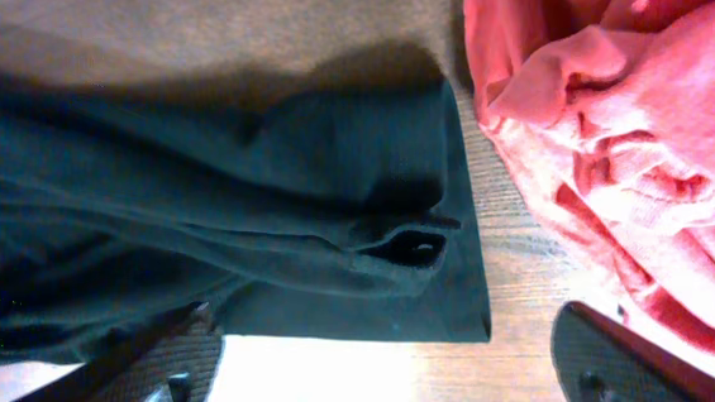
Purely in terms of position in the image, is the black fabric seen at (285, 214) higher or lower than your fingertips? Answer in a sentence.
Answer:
In the image, the black fabric seen at (285, 214) appears higher than the fingertips.
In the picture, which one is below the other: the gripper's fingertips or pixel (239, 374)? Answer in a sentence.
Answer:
In the picture, pixel (239, 374) is below the gripper's fingertips.
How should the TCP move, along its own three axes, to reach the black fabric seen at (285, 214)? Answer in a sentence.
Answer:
Go 47 mm to the left, 26 mm down and 94 mm forward.
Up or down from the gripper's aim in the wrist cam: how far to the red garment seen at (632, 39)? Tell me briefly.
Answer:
Go 62 mm up.
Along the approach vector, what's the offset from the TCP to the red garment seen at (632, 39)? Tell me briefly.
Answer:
Still 5 mm.
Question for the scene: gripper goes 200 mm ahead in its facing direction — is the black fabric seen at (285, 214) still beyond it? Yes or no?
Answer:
No
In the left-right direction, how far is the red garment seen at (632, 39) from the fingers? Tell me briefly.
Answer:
From here, 45 mm to the right.
